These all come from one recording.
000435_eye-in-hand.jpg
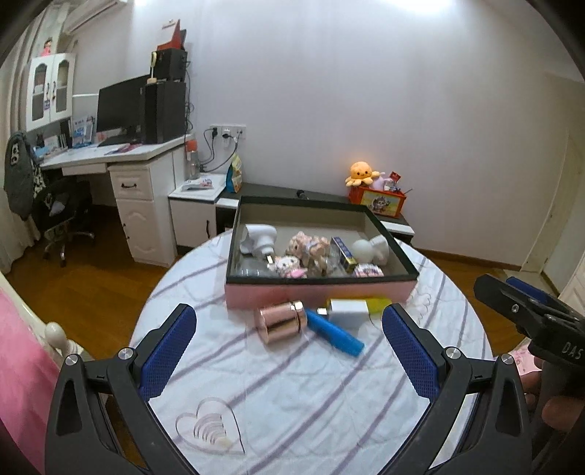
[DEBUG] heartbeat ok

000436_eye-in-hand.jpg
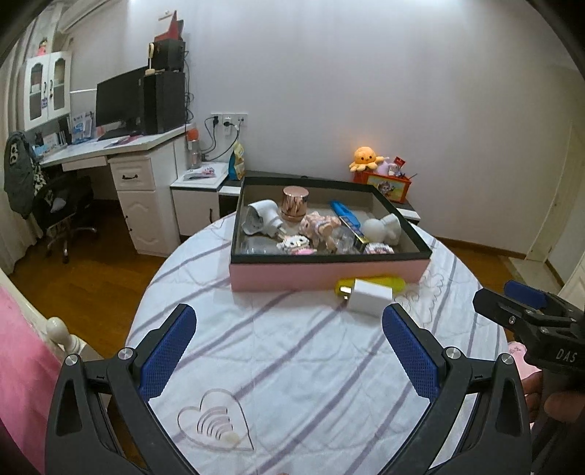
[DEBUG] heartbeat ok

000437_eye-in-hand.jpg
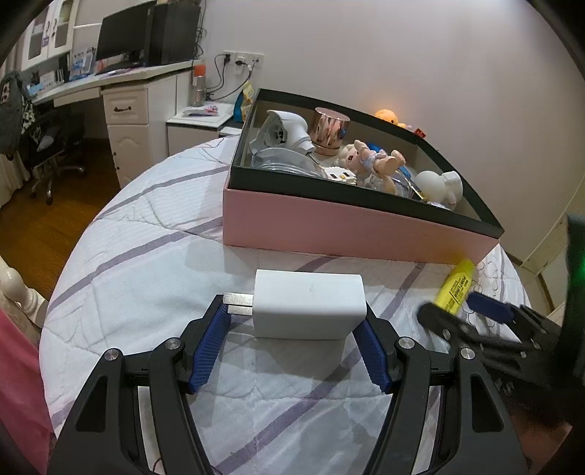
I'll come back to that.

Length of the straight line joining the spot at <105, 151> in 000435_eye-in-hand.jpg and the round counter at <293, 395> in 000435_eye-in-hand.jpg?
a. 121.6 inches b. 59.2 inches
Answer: b
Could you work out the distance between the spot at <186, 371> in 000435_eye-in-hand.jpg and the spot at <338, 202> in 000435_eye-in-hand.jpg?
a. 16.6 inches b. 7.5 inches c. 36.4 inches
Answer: a
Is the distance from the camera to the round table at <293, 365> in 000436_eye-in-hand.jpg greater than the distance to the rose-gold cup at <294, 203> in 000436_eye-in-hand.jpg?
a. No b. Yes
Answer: a
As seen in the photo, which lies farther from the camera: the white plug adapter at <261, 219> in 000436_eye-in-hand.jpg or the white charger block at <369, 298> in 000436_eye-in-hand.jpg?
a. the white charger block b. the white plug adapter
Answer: b
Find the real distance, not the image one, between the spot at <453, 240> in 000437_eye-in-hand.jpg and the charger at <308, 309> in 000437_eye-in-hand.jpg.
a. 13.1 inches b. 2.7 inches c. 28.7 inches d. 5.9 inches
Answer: d
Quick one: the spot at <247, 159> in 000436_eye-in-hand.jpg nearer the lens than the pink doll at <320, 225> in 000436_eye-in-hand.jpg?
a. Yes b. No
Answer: b
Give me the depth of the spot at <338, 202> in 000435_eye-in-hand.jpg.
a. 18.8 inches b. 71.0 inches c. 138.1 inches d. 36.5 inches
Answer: a
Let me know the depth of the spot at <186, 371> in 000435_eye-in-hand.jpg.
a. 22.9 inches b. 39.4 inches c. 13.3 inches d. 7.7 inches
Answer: d
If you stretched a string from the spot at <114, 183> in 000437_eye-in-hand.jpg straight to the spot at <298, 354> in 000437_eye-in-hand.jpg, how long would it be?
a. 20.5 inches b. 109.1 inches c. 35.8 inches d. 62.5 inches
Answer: d
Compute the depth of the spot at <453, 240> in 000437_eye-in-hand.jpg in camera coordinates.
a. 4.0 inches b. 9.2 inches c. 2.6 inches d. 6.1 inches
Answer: d
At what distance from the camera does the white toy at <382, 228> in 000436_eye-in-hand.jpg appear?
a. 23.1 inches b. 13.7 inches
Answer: b
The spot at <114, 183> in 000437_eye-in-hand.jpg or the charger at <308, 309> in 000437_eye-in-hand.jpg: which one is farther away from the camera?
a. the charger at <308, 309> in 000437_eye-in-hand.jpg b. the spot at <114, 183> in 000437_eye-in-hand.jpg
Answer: b
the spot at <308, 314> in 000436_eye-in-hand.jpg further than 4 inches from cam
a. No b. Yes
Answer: b
